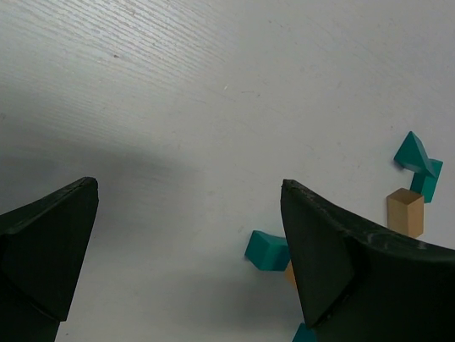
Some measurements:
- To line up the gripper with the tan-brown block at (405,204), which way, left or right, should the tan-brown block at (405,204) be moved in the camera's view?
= left
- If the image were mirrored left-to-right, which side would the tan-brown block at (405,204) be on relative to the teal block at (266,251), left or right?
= left
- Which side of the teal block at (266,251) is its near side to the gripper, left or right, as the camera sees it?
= left
